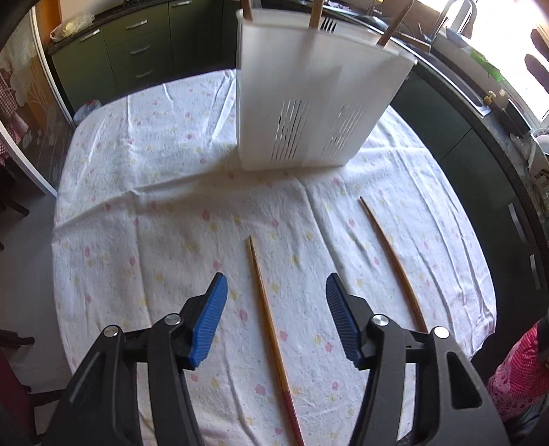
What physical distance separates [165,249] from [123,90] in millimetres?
1758

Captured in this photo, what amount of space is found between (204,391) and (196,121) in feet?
1.00

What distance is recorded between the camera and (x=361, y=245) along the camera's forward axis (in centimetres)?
21.4

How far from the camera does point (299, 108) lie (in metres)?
0.16

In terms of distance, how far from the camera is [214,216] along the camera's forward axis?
20.4cm

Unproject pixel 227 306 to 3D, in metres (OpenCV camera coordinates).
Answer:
(-0.040, 0.071, 0.173)

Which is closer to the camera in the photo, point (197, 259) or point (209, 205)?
point (197, 259)

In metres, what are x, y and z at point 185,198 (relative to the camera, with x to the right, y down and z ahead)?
(-0.090, -0.025, 0.208)

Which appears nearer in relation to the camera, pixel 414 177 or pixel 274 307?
pixel 274 307

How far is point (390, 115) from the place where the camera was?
335mm

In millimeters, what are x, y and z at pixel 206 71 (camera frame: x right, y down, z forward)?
(-580, -1285, 1460)

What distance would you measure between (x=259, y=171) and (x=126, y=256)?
0.536 ft

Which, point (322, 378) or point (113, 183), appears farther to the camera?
point (113, 183)

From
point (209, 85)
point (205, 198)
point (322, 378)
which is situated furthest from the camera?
point (209, 85)

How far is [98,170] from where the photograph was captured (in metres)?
0.21

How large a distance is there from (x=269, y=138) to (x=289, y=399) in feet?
0.77

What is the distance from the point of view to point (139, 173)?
21.2 centimetres

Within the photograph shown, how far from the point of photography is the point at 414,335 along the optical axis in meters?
0.06

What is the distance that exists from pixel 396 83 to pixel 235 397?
0.30 meters

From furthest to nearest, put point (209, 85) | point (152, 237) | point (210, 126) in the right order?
point (209, 85) → point (210, 126) → point (152, 237)

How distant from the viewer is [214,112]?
267 mm

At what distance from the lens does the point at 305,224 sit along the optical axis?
21.3 centimetres

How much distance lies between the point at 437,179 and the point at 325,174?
8.69 inches
